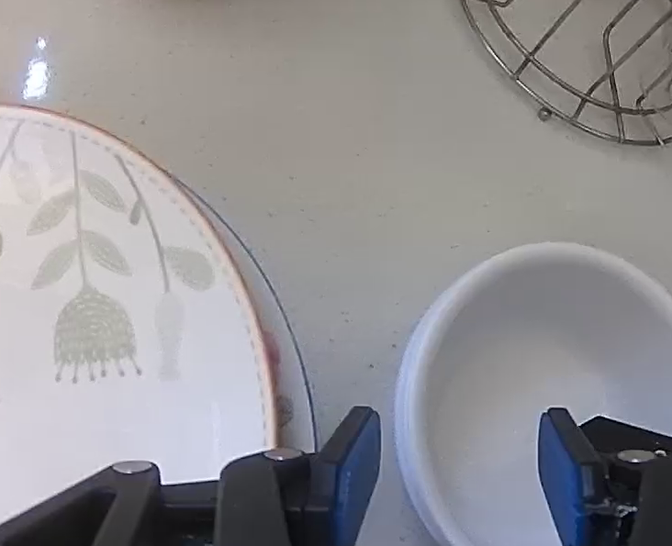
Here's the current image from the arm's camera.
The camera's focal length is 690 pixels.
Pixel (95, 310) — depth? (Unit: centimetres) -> Roughly 21.2 centimetres.
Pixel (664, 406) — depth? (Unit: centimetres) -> Roughly 22.5 centimetres.
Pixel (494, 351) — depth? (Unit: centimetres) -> Roughly 24.0 centimetres.
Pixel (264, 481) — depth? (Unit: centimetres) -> Roughly 9.8 centimetres.
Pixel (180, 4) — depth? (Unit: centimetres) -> Roughly 28.4 centimetres.
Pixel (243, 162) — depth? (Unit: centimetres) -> Roughly 26.9 centimetres.
